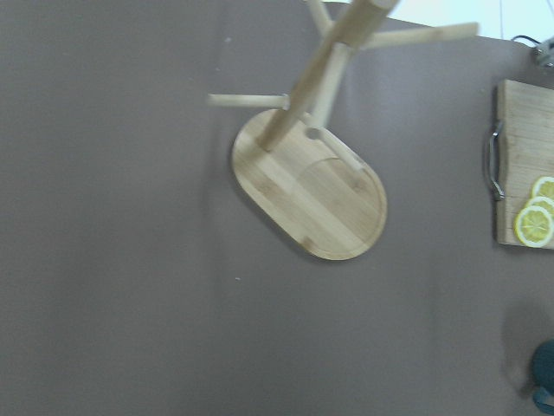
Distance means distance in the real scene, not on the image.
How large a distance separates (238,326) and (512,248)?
0.397m

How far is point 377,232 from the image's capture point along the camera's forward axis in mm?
508

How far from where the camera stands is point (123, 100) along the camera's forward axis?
467 mm

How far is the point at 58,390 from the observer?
0.410m

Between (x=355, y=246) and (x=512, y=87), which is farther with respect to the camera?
(x=512, y=87)

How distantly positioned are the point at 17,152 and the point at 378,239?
16.96 inches

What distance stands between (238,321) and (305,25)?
15.31 inches

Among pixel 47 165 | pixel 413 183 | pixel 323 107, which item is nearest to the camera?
pixel 323 107

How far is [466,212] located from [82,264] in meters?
0.488

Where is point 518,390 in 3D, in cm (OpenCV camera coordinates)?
(32.2, 24.1, 53.5)

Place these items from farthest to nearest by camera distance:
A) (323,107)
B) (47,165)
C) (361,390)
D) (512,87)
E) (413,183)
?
(512,87)
(413,183)
(361,390)
(47,165)
(323,107)

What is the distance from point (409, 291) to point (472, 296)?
9.4 centimetres

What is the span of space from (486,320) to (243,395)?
0.336 m

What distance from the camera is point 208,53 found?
500mm

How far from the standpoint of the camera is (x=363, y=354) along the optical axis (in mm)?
492

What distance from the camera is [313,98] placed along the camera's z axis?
13.33 inches

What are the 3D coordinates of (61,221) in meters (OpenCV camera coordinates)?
(-0.232, 0.012, 0.434)

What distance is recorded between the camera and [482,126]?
0.581 metres

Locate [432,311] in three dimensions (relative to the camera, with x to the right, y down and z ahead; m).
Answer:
(0.201, 0.131, 0.522)

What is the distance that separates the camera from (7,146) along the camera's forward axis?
432 mm

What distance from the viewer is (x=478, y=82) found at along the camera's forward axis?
23.18 inches

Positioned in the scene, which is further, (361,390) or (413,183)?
(413,183)

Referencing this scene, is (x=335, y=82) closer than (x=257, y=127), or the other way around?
(x=335, y=82)
